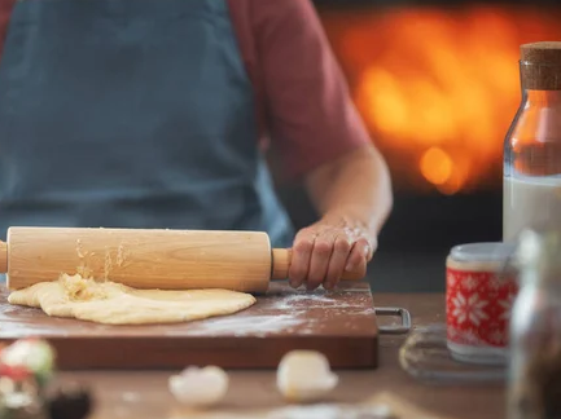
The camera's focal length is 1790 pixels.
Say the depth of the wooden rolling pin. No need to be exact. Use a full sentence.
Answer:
Looking through the camera, the wooden rolling pin is about 1.7 meters away.
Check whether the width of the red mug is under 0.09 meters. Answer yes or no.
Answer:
Yes.
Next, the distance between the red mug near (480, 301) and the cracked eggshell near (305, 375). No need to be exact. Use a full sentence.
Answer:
The estimated distance from the cracked eggshell near (305, 375) to the red mug near (480, 301) is 0.2 meters.
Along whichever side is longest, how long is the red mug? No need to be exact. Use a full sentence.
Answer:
Based on the photo, the length of the red mug is estimated at 0.1 meters.
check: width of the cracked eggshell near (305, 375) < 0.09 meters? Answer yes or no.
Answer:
Yes.
